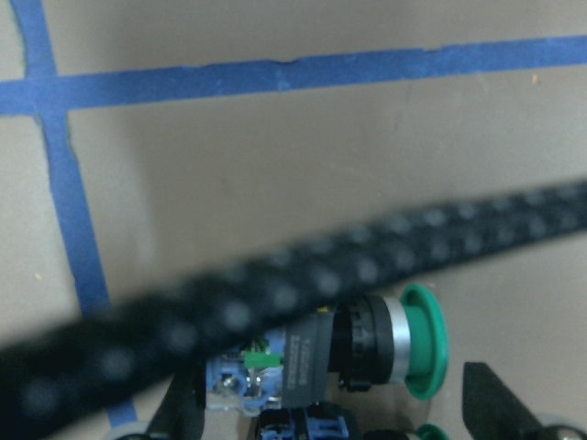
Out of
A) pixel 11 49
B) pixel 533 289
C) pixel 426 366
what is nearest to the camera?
pixel 11 49

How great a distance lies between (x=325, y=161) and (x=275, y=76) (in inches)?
1.29

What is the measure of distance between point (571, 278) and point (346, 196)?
10.8 cm

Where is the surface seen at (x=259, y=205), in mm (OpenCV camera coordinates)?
(-13, -6, 148)

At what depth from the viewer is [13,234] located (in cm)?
13.6

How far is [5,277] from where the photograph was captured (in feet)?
0.455

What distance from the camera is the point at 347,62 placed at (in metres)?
0.140

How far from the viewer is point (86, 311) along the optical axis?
0.146 m

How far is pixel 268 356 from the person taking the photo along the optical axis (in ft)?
0.463

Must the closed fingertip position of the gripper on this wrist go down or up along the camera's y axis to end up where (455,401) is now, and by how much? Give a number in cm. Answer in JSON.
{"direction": "down", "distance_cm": 2.2}

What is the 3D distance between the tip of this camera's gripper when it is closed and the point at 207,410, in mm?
50

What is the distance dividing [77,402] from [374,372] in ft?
0.318

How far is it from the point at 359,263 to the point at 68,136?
107 millimetres

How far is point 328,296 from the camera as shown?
15.6 cm

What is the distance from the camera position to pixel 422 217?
16.0 cm

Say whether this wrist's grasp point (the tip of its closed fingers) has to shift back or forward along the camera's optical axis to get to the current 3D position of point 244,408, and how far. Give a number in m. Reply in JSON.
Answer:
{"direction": "back", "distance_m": 0.019}

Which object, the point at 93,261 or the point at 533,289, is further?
the point at 533,289

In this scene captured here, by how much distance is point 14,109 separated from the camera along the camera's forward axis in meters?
0.127

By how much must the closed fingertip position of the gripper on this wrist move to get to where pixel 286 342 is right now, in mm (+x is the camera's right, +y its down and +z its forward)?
(-16, -17, -18)

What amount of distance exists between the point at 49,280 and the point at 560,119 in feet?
0.628

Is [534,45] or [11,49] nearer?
[11,49]

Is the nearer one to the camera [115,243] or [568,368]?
[115,243]

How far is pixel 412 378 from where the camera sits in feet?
0.492

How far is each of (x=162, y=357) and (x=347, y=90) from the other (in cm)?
10.8

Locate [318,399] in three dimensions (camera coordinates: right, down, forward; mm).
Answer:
(8, 63, 151)

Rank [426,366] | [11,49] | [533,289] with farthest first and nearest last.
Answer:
[533,289]
[426,366]
[11,49]

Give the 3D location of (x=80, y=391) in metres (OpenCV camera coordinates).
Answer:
(-0.068, 0.053, 0.133)
